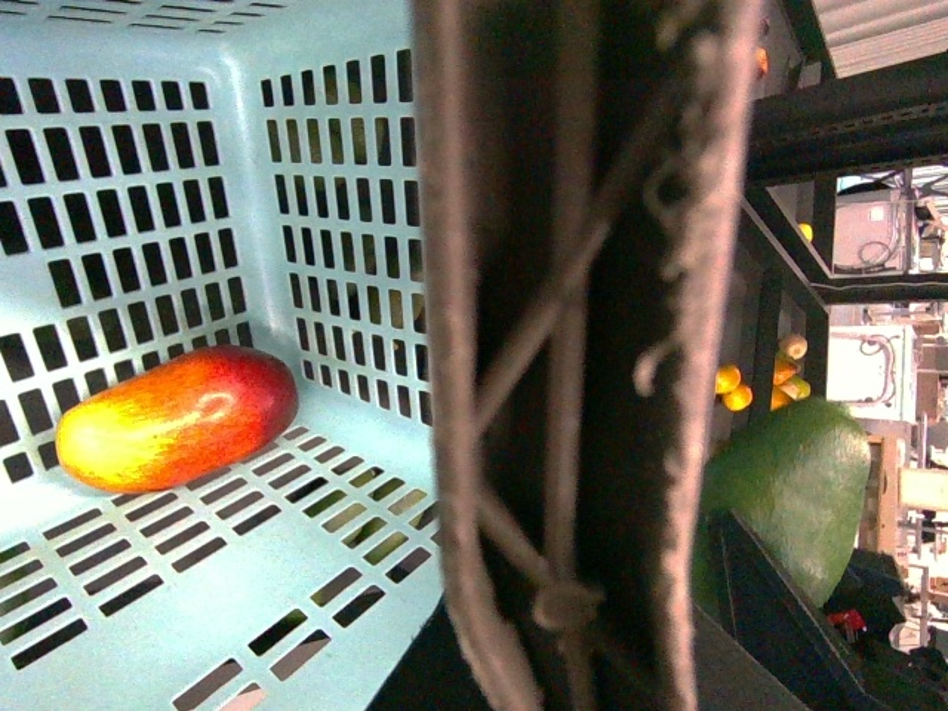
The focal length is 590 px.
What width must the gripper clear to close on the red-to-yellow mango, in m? 0.057 m
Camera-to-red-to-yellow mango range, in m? 0.273 m
